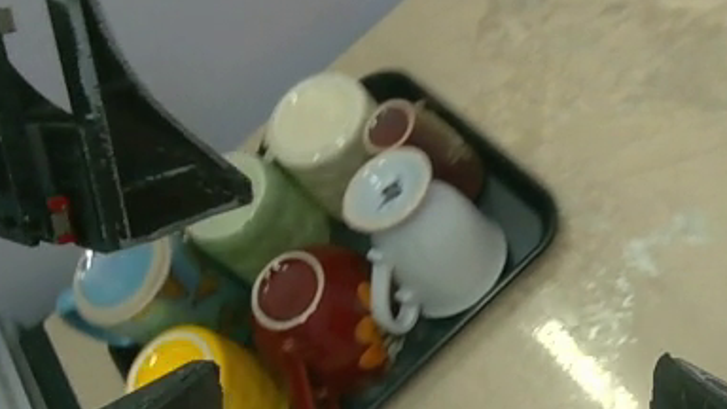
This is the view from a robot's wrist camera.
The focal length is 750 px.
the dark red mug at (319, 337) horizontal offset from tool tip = left: 0.08 metres
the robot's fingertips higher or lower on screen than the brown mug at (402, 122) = lower
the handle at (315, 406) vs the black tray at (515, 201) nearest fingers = the handle
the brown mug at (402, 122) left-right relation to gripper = left
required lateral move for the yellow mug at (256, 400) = left
